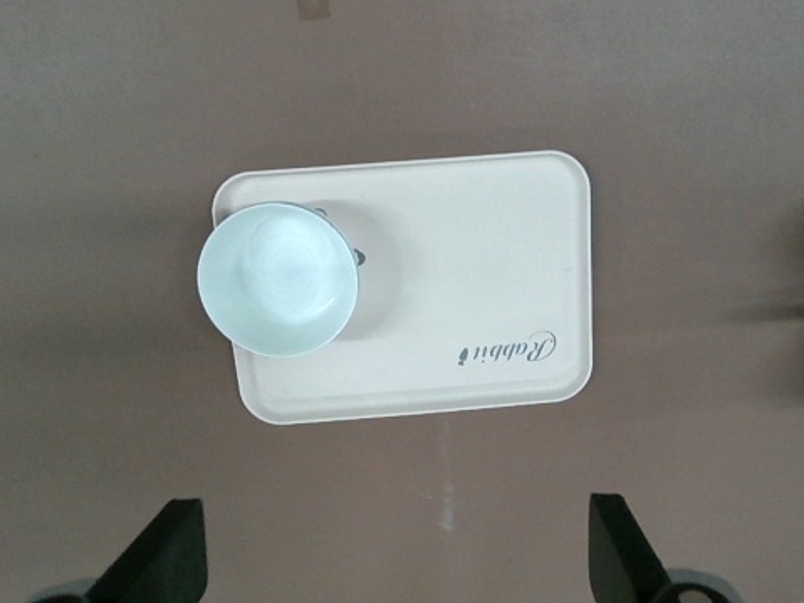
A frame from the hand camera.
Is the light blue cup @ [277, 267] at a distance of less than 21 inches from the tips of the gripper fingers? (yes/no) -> Yes.
